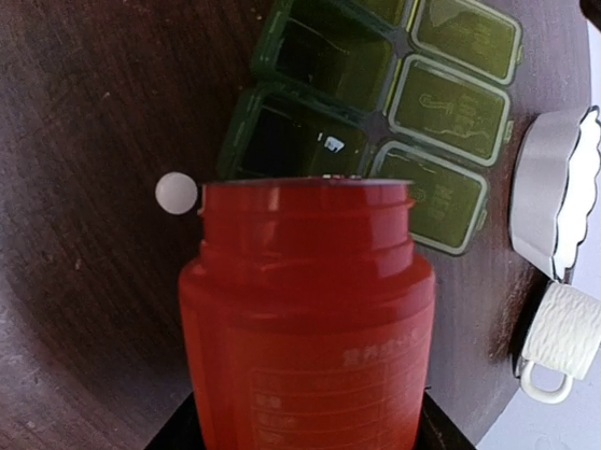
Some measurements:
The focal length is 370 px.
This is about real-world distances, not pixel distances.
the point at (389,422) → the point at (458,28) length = 114 mm
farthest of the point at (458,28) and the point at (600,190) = The point at (600,190)
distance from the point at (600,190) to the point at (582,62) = 224 mm
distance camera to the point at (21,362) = 81 mm
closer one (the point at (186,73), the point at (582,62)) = The point at (186,73)
